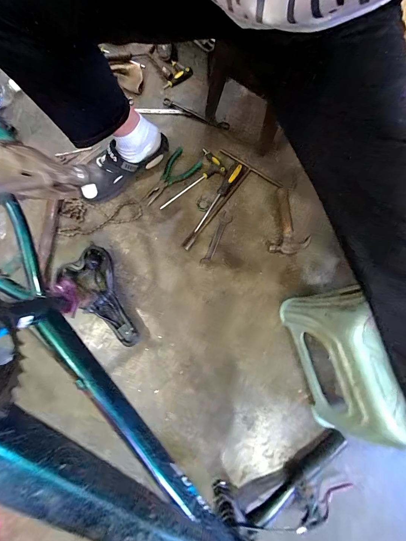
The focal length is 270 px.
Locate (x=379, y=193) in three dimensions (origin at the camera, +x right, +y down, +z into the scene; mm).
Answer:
(276, -124, 429)

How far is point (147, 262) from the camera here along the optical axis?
692mm

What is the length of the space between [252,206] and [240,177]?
85 mm

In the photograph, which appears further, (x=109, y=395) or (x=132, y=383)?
(x=132, y=383)

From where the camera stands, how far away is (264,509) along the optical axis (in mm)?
586

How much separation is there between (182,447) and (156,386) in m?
0.14

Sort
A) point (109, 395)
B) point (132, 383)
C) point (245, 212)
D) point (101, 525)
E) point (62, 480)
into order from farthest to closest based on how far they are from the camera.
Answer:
point (245, 212)
point (132, 383)
point (109, 395)
point (101, 525)
point (62, 480)

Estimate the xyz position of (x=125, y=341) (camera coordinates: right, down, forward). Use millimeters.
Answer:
(-171, 151, 602)

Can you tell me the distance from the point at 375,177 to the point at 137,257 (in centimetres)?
52.6

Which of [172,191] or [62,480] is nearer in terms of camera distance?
[62,480]

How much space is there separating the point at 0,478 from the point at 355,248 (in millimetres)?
489

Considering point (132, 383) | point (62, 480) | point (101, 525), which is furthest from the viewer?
point (132, 383)

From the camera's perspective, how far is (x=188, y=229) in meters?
0.70

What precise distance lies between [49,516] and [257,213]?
0.66 m

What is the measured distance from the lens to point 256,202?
0.72m

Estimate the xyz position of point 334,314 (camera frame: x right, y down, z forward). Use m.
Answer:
(0.230, 0.074, 0.497)

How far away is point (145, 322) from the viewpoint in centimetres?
66.5

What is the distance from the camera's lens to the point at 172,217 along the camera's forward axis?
0.71 metres

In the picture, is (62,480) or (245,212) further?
(245,212)

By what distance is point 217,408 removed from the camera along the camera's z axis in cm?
64.7

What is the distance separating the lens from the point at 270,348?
66.1cm

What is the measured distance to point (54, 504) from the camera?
0.21 metres

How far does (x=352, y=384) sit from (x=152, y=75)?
0.93 meters
